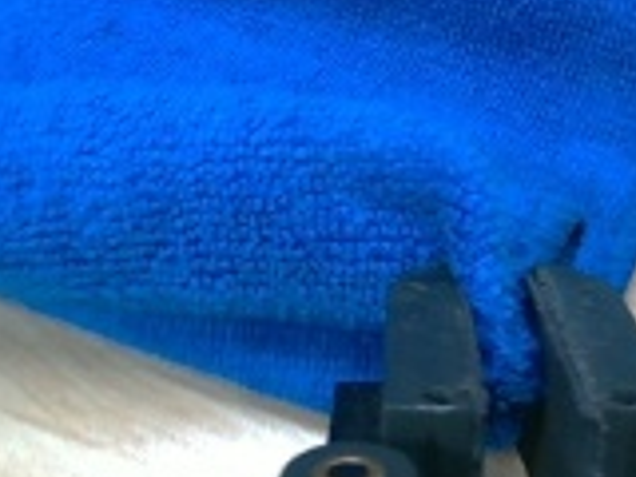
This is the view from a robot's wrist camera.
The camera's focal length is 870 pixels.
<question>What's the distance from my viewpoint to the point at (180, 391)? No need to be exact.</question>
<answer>14 cm</answer>
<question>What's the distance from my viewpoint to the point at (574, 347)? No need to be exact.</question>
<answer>8 cm</answer>
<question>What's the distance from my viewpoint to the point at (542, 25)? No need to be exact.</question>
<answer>14 cm</answer>
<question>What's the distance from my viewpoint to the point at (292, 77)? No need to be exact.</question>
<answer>17 cm</answer>
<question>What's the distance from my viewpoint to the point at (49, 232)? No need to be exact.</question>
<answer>11 cm</answer>
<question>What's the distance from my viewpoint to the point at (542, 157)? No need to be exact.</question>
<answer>14 cm</answer>
